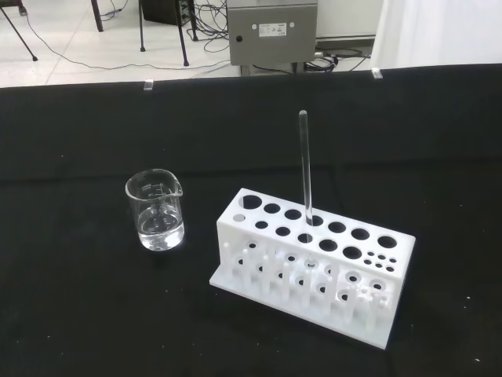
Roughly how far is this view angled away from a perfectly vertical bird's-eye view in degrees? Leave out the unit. 50
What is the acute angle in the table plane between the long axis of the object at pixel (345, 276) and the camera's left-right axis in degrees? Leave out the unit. 26
